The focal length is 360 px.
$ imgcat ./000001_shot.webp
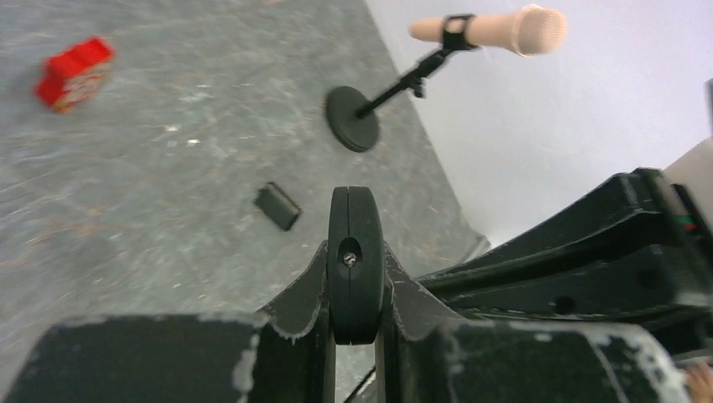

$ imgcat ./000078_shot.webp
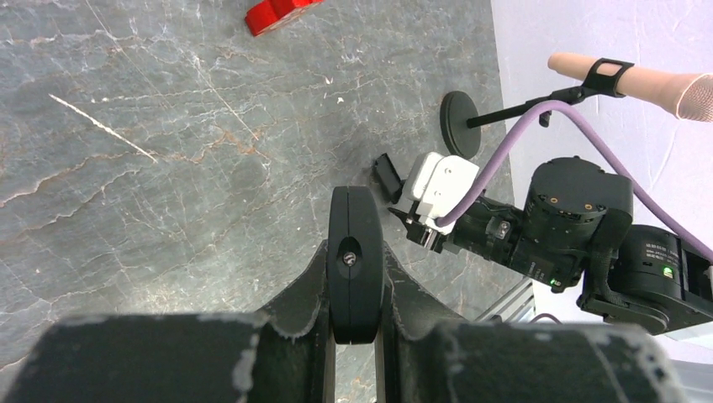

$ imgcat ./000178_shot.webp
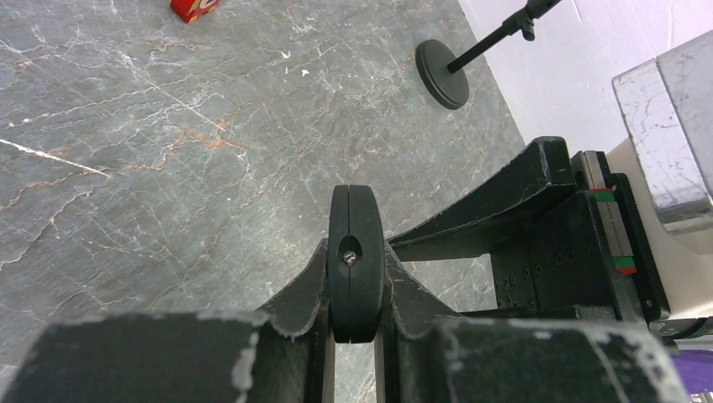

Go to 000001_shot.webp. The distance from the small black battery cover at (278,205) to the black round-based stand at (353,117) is 9 in.
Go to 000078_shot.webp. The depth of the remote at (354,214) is 4 in.
